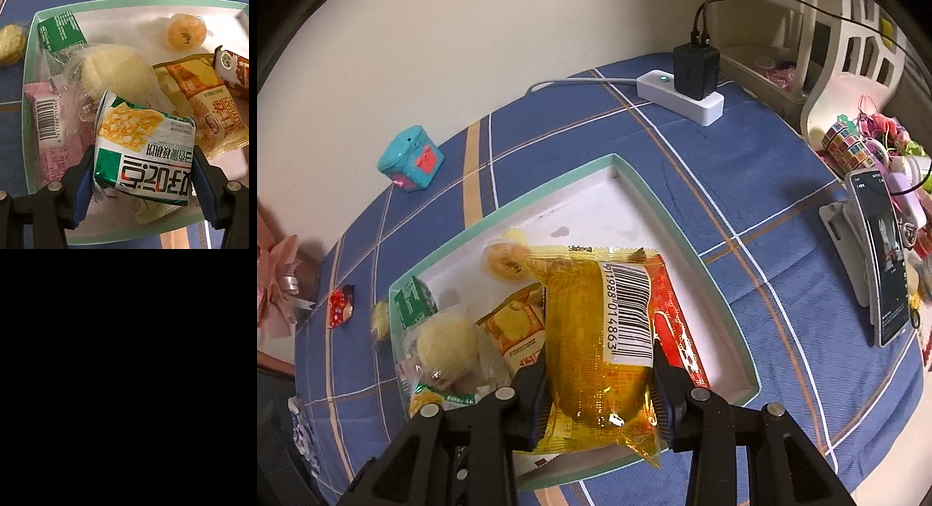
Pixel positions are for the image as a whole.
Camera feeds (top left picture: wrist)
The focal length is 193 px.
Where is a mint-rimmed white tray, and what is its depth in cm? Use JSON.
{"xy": [27, 115], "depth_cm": 14.1}
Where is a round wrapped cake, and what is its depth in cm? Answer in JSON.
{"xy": [6, 42], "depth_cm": 17.4}
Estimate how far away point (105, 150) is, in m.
0.096
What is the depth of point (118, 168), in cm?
9.4
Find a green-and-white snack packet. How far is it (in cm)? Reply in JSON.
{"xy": [143, 151], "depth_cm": 9.9}
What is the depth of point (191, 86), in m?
0.154
